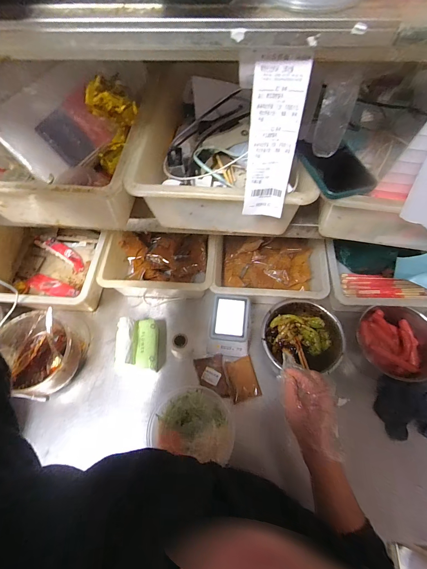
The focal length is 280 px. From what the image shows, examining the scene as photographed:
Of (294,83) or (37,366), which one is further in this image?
(37,366)

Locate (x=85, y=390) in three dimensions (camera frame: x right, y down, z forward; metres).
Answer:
(-0.300, 0.250, 0.667)

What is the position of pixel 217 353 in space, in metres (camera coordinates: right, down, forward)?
(0.010, 0.167, 0.687)

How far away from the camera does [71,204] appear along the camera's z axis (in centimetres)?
44.8

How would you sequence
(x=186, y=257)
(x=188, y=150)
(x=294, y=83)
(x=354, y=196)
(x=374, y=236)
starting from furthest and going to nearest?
(x=186, y=257) → (x=188, y=150) → (x=374, y=236) → (x=354, y=196) → (x=294, y=83)

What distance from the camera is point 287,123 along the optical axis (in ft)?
1.057

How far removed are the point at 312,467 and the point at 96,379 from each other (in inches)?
19.60

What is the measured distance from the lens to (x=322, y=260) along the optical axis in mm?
701

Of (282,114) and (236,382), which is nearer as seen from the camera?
(282,114)

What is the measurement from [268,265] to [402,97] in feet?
1.404

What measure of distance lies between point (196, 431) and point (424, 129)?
601 mm

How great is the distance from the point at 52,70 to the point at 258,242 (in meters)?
0.539

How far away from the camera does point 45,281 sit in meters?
0.784

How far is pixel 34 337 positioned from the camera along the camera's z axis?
2.141 ft

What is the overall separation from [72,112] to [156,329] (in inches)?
18.47

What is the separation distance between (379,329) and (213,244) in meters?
0.446

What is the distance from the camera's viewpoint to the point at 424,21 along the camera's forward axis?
0.778 ft

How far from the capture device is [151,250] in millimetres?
803

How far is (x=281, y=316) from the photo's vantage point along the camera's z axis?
0.701 meters

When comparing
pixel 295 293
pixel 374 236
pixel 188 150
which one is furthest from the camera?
pixel 295 293

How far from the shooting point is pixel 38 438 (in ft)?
1.991

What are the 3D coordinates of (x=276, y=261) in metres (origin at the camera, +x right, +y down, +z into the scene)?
(0.171, -0.063, 0.771)

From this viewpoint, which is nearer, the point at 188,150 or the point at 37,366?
the point at 188,150
